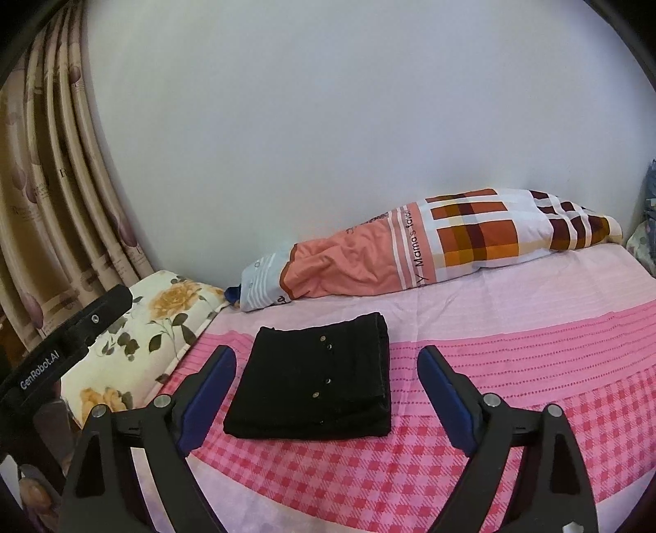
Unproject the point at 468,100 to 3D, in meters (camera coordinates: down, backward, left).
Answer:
(-0.391, -0.392, -0.315)

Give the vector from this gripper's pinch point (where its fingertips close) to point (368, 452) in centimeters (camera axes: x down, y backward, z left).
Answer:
(17.9, -12.1, -5.0)

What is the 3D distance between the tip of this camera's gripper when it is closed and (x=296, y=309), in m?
0.47

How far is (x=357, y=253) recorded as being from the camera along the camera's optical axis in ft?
1.77

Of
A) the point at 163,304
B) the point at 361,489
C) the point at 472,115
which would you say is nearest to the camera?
the point at 361,489

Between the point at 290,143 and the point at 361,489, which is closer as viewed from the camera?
the point at 361,489

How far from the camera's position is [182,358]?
1.807ft

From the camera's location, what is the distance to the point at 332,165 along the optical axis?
1.870ft

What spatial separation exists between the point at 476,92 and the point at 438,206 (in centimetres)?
29.9

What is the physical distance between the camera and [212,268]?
0.86 m

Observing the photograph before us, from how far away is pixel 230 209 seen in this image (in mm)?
709

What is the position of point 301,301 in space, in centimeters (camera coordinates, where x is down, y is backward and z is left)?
(6.1, -60.8, 6.0)

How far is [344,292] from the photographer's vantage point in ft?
1.84

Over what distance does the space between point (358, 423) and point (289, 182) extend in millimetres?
567

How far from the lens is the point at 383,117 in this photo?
476 mm

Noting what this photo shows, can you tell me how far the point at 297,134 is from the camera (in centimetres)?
54.6

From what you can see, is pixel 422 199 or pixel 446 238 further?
pixel 422 199

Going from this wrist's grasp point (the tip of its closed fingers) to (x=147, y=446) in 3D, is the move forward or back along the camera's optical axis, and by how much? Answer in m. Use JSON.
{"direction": "back", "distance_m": 0.081}

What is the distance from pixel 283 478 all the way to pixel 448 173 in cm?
65.6

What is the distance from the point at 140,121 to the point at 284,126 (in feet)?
1.99

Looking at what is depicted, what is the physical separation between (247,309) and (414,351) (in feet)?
1.46

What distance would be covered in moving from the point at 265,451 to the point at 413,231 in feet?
1.55

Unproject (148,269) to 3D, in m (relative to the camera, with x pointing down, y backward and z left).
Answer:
(-0.028, -0.896, 0.774)

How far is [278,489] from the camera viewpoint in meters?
0.23

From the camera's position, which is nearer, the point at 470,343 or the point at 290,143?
the point at 470,343

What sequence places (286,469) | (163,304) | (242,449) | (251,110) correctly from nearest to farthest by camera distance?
(286,469), (242,449), (251,110), (163,304)

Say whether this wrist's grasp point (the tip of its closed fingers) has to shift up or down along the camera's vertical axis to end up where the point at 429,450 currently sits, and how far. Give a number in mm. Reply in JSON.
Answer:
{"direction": "down", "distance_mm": 165}
